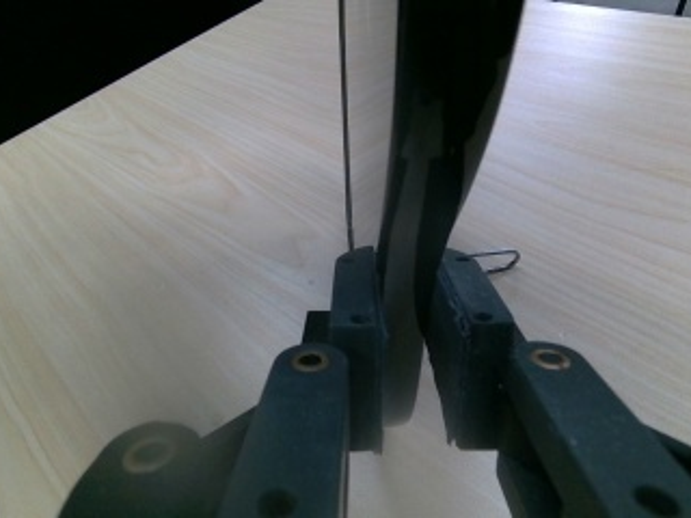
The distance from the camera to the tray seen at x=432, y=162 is 64 millimetres.
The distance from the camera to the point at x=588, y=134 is 295 millimetres.
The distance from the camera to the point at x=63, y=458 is 220 millimetres.
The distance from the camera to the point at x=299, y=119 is 376 millimetres.
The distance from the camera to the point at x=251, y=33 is 515 millimetres.
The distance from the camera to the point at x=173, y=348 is 249 millimetres.
